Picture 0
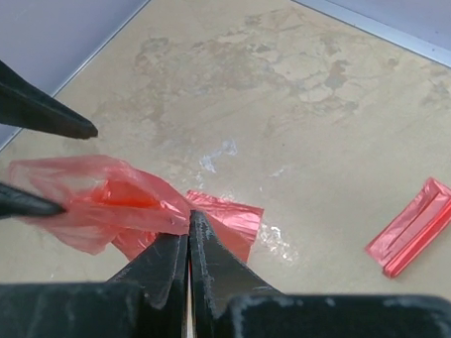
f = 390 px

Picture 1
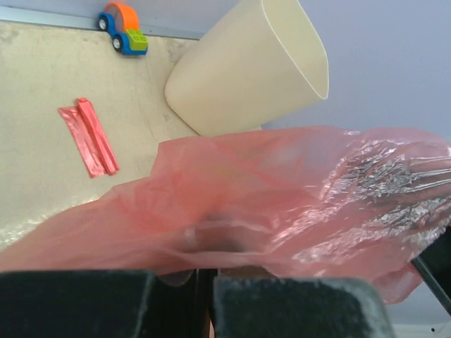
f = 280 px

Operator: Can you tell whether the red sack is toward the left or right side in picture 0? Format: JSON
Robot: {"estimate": "left"}
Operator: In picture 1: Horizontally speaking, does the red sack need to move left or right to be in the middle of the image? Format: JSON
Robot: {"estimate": "left"}
